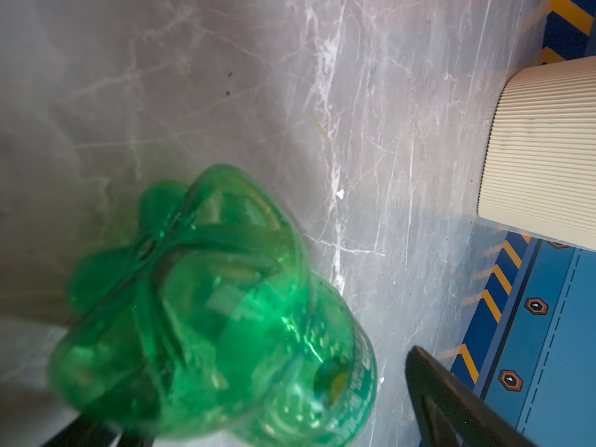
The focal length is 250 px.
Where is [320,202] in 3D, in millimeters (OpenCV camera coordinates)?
(13, -12, 145)

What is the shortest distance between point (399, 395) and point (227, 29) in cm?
44.2

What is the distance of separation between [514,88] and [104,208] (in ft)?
1.505

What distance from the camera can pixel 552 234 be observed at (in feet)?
1.174

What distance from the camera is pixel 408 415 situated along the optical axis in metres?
0.444

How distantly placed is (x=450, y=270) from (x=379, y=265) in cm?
23.9

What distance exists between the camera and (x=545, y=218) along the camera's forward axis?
344 millimetres

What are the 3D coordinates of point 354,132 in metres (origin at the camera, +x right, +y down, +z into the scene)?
(0.033, -0.051, 0.150)

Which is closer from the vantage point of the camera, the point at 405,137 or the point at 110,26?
the point at 110,26

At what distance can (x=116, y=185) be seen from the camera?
0.077 metres

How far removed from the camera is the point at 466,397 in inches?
2.83

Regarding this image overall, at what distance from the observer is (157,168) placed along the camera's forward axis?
3.28 inches

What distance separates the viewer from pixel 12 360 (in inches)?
2.76

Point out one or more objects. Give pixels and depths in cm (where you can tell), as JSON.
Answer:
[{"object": "cream bin", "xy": [567, 155], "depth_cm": 30.3}, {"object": "bottle", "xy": [211, 310]}]

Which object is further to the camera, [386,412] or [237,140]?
[386,412]

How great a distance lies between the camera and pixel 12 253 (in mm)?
65
